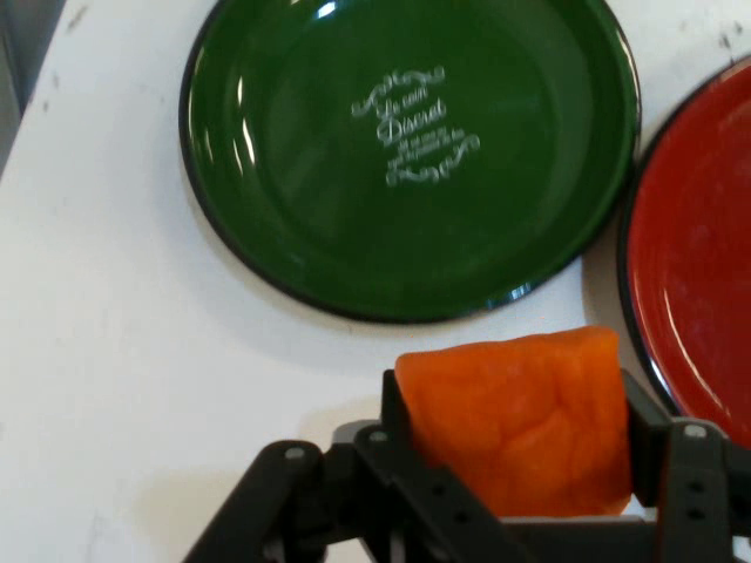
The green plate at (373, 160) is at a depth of 37.3 centimetres.
